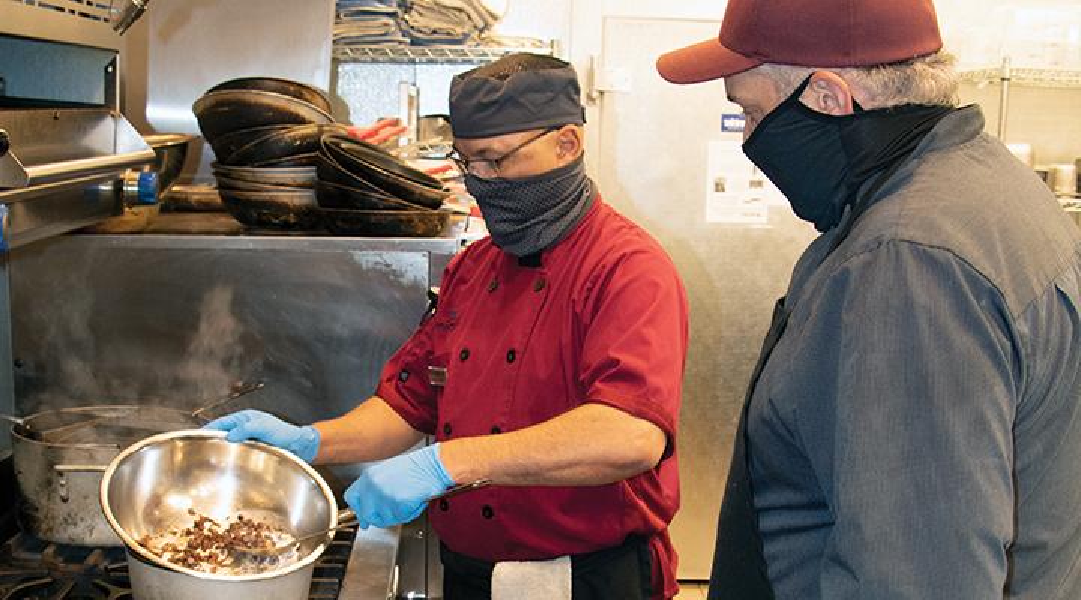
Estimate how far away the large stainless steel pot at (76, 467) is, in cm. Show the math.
Edge pixels: (0, 418), (200, 418)
Physical size ~ 33.2 cm
Size in the image = 200 - 0 = 200 px
Focal length ~ 1140 px
Distance = focal length * physical size / size in the image = 1140 * 33.2 / 200 = 189.2 cm
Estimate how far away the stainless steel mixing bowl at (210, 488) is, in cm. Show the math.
Edge pixels: (103, 505), (336, 499)
Physical size ~ 36.3 cm
Size in the image = sqrt((336 - 103)**2 + (505 - 499)**2) = 233 px
Distance = focal length * physical size / size in the image = 1140 * 36.3 / 233 = 177.6 cm
